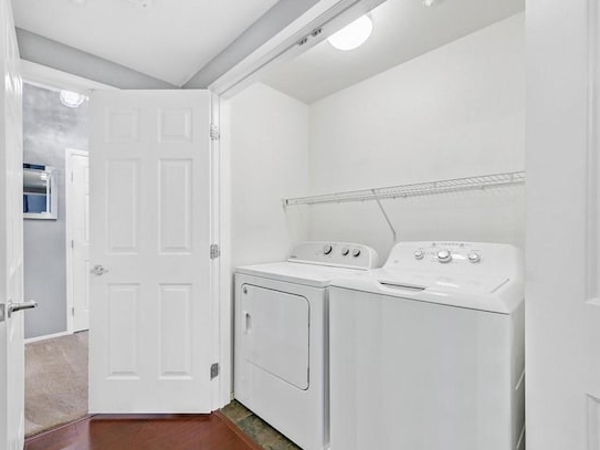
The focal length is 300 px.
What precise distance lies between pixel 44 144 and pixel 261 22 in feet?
9.65

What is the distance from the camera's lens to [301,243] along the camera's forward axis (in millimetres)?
2495

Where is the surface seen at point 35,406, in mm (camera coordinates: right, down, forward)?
(-1767, 1210, 1860)

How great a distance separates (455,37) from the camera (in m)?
1.92

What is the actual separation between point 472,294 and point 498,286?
0.19m

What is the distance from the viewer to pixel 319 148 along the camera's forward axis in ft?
8.93

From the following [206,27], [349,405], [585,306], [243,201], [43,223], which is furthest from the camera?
[43,223]

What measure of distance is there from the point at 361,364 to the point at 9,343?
1329 millimetres

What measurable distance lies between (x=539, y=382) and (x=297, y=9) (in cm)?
169

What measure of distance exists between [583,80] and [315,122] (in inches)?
86.1

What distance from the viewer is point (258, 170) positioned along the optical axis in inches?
92.1

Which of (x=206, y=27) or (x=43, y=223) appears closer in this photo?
(x=206, y=27)

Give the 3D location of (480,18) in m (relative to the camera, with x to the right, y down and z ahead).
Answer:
(0.99, -1.15, 1.75)

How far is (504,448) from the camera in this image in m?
0.99

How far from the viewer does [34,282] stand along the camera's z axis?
2.95 meters

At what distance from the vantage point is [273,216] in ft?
7.95

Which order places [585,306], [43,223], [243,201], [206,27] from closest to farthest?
[585,306], [206,27], [243,201], [43,223]

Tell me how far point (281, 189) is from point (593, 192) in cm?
200

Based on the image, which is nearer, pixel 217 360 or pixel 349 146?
pixel 217 360

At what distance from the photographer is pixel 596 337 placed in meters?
0.70

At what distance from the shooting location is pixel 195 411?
1.89 metres

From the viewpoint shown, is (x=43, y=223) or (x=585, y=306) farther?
(x=43, y=223)

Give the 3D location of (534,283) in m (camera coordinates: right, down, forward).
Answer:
(0.60, 0.15, 0.81)
